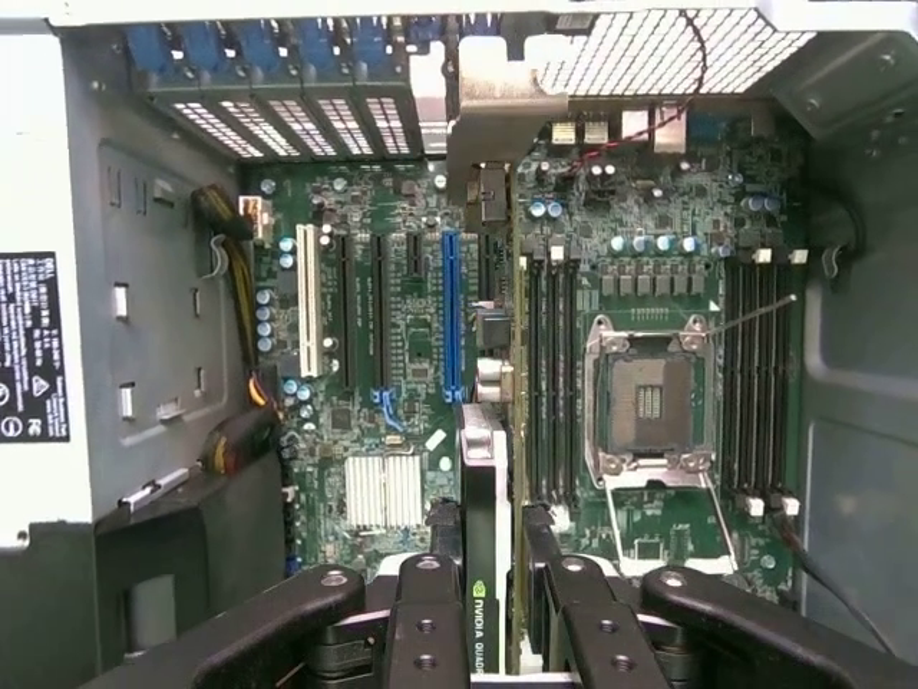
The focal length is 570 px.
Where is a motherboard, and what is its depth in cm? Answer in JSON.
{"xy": [649, 264], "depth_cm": 32.9}
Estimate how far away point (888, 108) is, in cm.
23.6
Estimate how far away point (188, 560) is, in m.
0.220
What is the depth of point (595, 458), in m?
0.334
